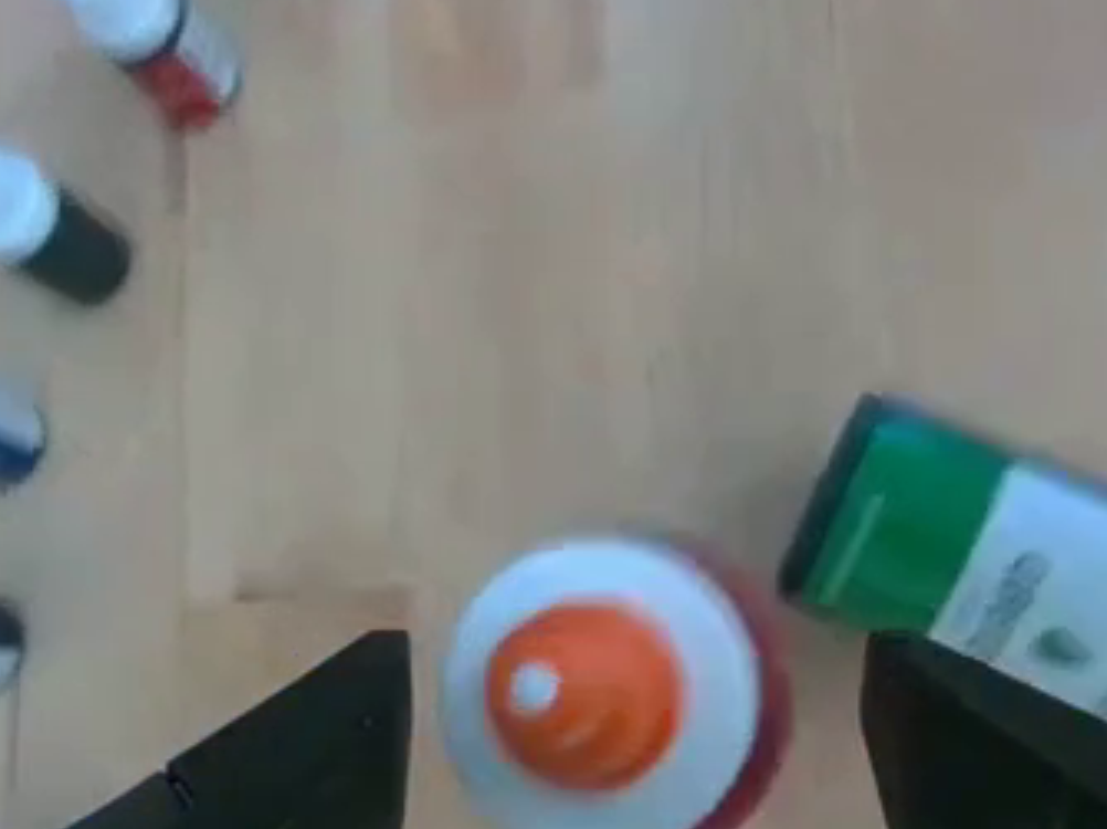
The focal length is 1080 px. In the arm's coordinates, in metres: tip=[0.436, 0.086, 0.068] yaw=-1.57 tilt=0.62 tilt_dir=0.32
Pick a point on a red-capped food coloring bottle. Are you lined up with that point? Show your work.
Red-capped food coloring bottle: at (618, 691)
Where the gripper would land if it went straight down: (667, 694)
Gap right in the picture ~ -0.001 m
Gap up in the picture ~ -0.001 m
Picture right, in the arm's axes = (cos(yaw), sin(yaw)) = (cos(-1.57), sin(-1.57)) = (0.001, -1.000)
Picture up, in the arm's axes = (-sin(yaw), cos(yaw)) = (1.000, 0.001)
Move = gap right * picture right + gap up * picture up = -0.001 * (0.001, -1.000) + (-0.001) * (1.000, 0.001) = (-0.001, 0.001) m
New position = tip + move = (0.436, 0.086) + (-0.001, 0.001) = (0.435, 0.087) m
Length of the move = sqrt((-0.001)**2 + 0.001**2) = 0.001 m
Lined up (within 0.02 m)? 0.001 < 0.02, so yes
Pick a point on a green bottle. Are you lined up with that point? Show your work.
Green bottle: at (966, 545)
Where the gripper would land if it went straight down: (667, 694)
Gap right in the picture ~ 0.035 m
Gap up in the picture ~ 0.022 m
Picture right, in the arm's axes = (cos(yaw), sin(yaw)) = (cos(-1.57), sin(-1.57)) = (0.001, -1.000)
Picture up, in the arm's axes = (-sin(yaw), cos(yaw)) = (1.000, 0.001)
Move = gap right * picture right + gap up * picture up = 0.035 * (0.001, -1.000) + 0.022 * (1.000, 0.001) = (0.022, -0.035) m
New position = tip + move = (0.436, 0.086) + (0.022, -0.035) = (0.458, 0.051) m
Length of the move = sqrt(0.022**2 + (-0.035)**2) = 0.041 m
Lined up (within 0.02 m)? 0.041 >= 0.02, so no
